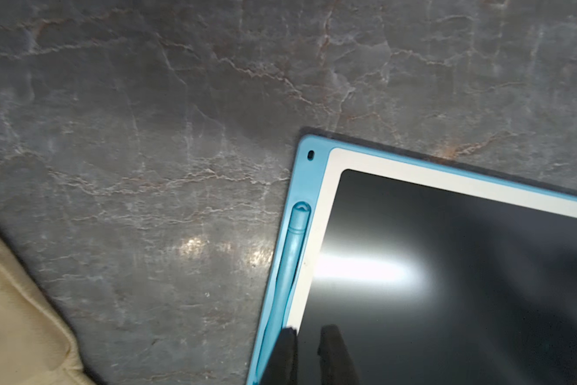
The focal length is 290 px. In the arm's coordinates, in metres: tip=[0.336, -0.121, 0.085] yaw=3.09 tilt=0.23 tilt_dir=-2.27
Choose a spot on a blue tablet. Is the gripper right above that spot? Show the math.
Blue tablet: pixel (497, 292)
Going straight down, the gripper lands at: (283, 239)
Error right in the image ≈ 0.137 m
Error up in the image ≈ -0.045 m
Image right, in the arm's axes = (cos(yaw), sin(yaw)) = (cos(3.09), sin(3.09)) = (-0.999, 0.052)
Image up, in the arm's axes = (-sin(yaw), cos(yaw)) = (-0.052, -0.999)
Move = error right · image right + error up · image up = 0.137 · (-0.999, 0.052) + (-0.045) · (-0.052, -0.999) = (-0.135, 0.052) m
Target = tip + move = (0.336, -0.121) + (-0.135, 0.052) = (0.201, -0.069) m
Length of the move = √((-0.135)² + 0.052²) = 0.145 m
Lined up (within 0.02 m)? 0.145 ≥ 0.02, so no
